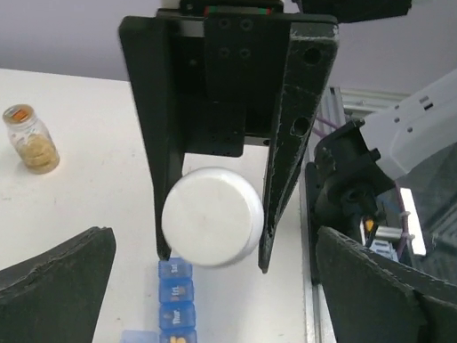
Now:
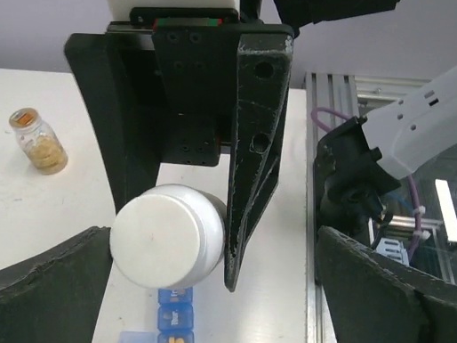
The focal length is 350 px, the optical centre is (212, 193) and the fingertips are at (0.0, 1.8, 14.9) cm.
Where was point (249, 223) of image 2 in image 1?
[282, 206]
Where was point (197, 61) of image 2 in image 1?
[243, 48]
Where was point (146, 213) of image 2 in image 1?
[198, 194]
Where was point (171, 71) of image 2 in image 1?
[215, 58]
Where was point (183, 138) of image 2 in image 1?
[212, 127]
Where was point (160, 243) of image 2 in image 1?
[212, 223]
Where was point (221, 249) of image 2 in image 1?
[262, 230]
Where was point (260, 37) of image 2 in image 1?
[310, 26]
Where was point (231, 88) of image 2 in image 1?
[274, 75]
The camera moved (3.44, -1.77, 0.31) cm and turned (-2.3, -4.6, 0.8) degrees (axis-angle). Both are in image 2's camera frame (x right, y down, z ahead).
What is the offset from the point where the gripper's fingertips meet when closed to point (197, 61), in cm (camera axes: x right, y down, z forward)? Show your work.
Match in image 1: (243, 48)
Lens distortion: small
Without the rotation = (243, 48) rotated by (2.3, 4.6, -0.8) degrees = (270, 29)
Disparity in x = 270 - 197 = 73 px
Pixels from centre = 270 - 212 = 58 px
Depth = (focal length * move right - pixels from centre * move ahead) / disparity = (350 * 3.44 - 58 * 0.31) / 73 = (1204 - 17.98) / 73 = 1186.02 / 73 = 16.2 cm
Right of the camera = (x - centre x) * depth / focal length = (197 - 212) * 16.2 / 350 = -0.7 cm
Down from the camera = (y - centre y) * depth / focal length = (61 - 193) * 16.2 / 350 = -6.1 cm
Offset = (right, down, depth) - fingertips = (-0.7, -6.1, 16.2) - (0.0, 1.8, 14.9) = (-0.7, -7.9, 1.3) cm
Would the fingertips close on that exact spot? no
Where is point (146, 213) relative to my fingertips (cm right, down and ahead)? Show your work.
Match in image 1: (198, 194)
Lens distortion: small
Without the rotation = (198, 194) rotated by (2.3, 4.6, -0.8) degrees = (226, 180)
Disparity in x = 226 - 146 = 80 px
Pixels from centre = 226 - 212 = 14 px
Depth = (focal length * move right - pixels from centre * move ahead) / disparity = (350 * 3.44 - 14 * 0.31) / 80 = (1204 - 4.34) / 80 = 1199.66 / 80 = 15.0 cm
Right of the camera = (x - centre x) * depth / focal length = (146 - 212) * 15.0 / 350 = -2.8 cm
Down from the camera = (y - centre y) * depth / focal length = (213 - 193) * 15.0 / 350 = 0.9 cm
Offset = (right, down, depth) - fingertips = (-2.8, 0.9, 15.0) - (0.0, 1.8, 14.9) = (-2.8, -0.9, 0.1) cm
Would the fingertips close on that exact spot? maybe
